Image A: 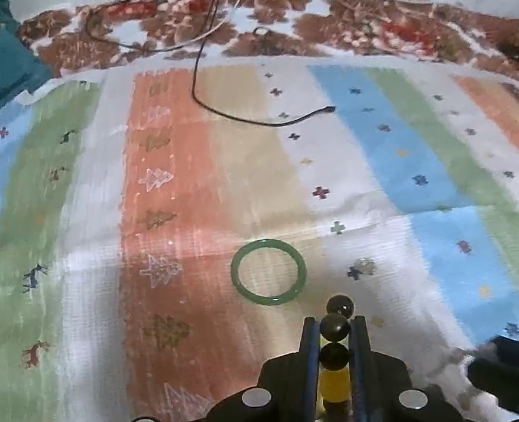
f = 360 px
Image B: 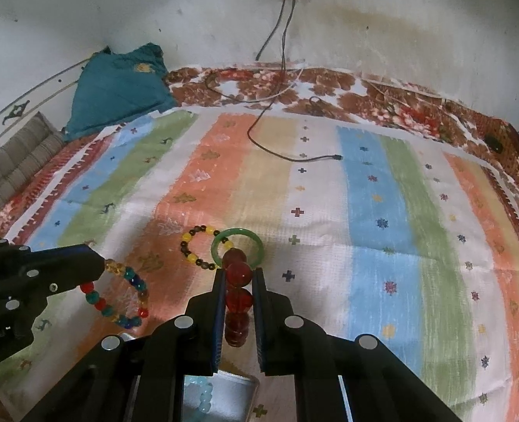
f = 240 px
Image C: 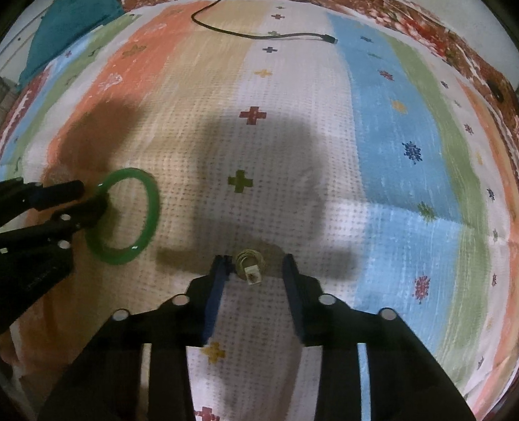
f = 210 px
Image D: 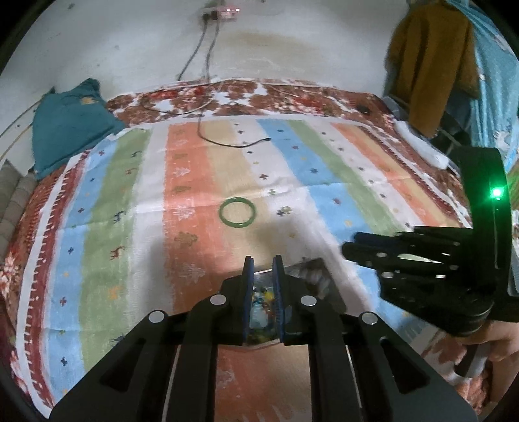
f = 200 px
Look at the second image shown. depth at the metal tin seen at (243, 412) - 17.7 cm
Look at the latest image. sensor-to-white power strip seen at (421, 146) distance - 76.9 cm
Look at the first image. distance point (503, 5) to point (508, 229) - 102.7 cm
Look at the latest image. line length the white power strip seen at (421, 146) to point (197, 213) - 111.5 cm
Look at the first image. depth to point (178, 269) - 34.5 cm
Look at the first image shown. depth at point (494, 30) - 86.9 cm
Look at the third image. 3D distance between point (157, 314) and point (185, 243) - 5.8 cm
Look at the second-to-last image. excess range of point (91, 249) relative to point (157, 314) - 4.9 cm
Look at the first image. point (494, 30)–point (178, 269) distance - 114.4 cm
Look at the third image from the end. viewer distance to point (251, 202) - 39.1 cm
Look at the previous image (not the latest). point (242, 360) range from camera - 10.0 cm
